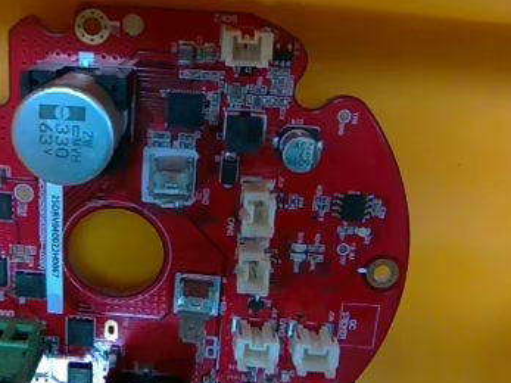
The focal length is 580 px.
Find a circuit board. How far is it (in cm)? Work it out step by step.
Pixel: (276, 243)
Endpoints: (161, 370), (176, 11)
Size in the image = sqrt((176 - 161)**2 + (370 - 11)**2) = 359 px
Physical size ~ 7.0 cm
Distance = focal length * physical size / size in the image = 580 * 7.0 / 359 = 11.3 cm
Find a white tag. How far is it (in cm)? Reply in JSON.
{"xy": [53, 195], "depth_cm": 10.6}
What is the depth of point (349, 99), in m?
0.100
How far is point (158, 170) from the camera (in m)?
0.104
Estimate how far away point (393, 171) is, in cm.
10.3
